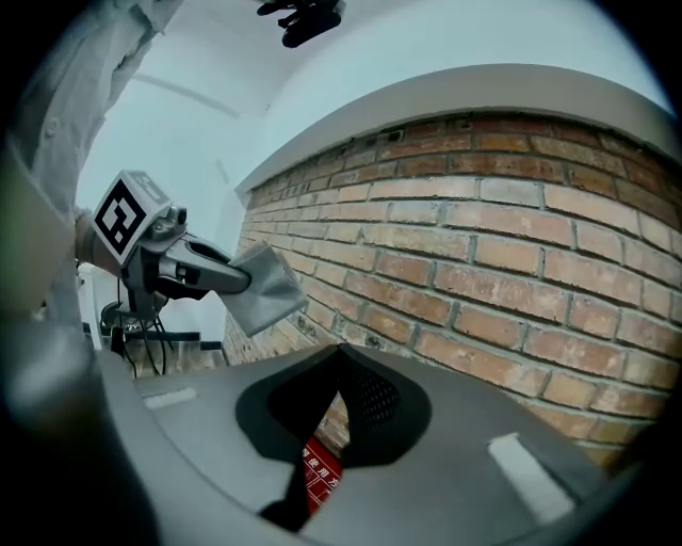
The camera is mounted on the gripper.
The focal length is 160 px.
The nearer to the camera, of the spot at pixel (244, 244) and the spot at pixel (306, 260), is the spot at pixel (306, 260).
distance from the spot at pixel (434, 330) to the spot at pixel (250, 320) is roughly 29.5cm
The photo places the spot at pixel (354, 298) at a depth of 37.7cm.
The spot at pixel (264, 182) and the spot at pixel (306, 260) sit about 85.2cm from each other.
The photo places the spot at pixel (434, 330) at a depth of 25.3cm.
